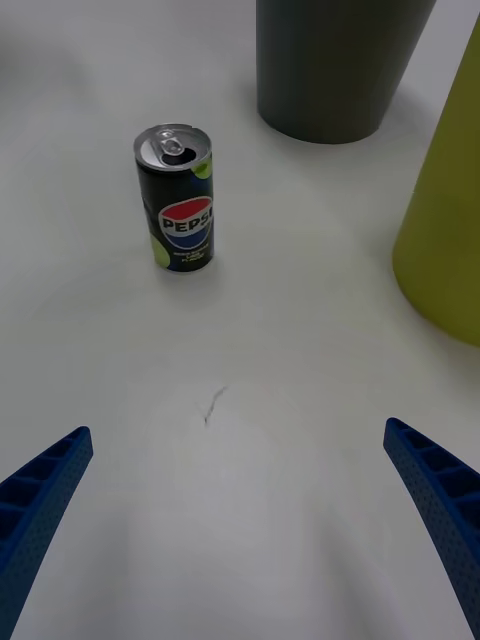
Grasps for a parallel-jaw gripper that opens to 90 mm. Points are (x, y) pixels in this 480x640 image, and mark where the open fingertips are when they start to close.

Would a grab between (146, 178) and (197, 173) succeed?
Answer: No

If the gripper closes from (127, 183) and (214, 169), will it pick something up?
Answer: Yes

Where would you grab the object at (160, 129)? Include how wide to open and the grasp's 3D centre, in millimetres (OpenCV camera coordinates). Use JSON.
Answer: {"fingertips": [[123, 184], [226, 182]], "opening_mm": 74, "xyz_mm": [-43, -101, 282]}

